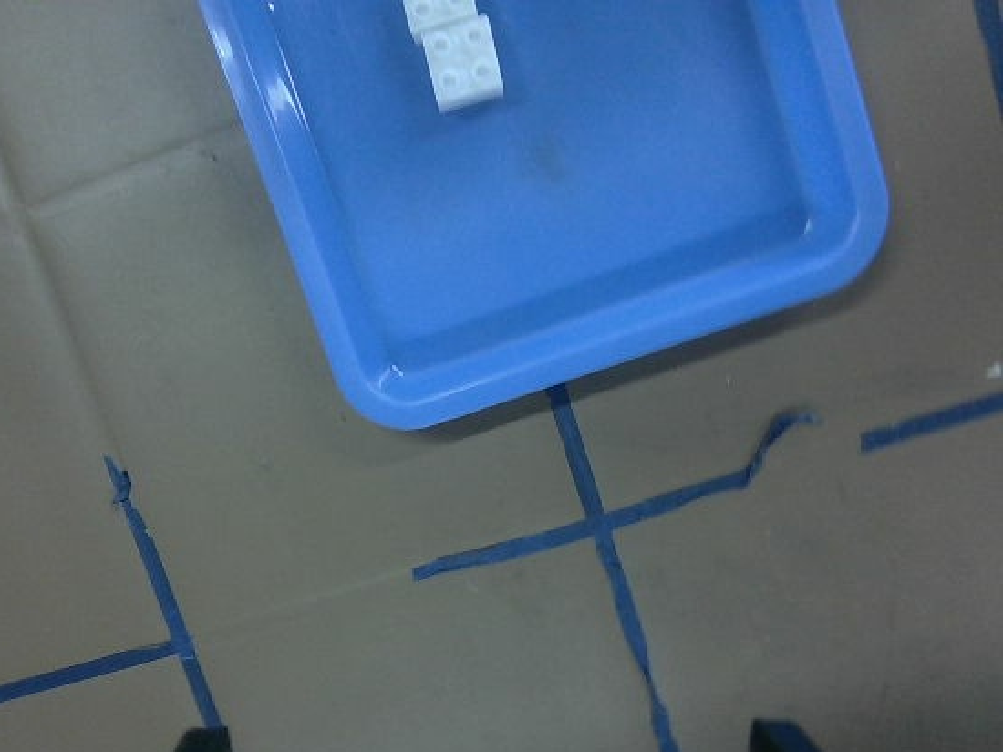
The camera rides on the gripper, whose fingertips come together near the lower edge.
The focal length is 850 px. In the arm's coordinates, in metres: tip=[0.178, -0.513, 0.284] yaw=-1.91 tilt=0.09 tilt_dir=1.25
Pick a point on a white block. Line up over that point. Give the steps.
White block: pixel (462, 50)
Where the gripper would land: (494, 487)
Error right in the picture ~ -0.012 m
Error up in the picture ~ 0.210 m
Picture right, in the arm's axes = (cos(yaw), sin(yaw)) = (cos(-1.91), sin(-1.91)) = (-0.333, -0.943)
Picture up, in the arm's axes = (-sin(yaw), cos(yaw)) = (0.943, -0.333)
Move = error right * picture right + error up * picture up = -0.012 * (-0.333, -0.943) + 0.210 * (0.943, -0.333) = (0.202, -0.059) m
New position = tip + move = (0.178, -0.513) + (0.202, -0.059) = (0.380, -0.572) m
Length of the move = sqrt(0.202**2 + (-0.059)**2) = 0.210 m
Lined up to begin with (within 0.02 m)? 0.210 >= 0.02, so no
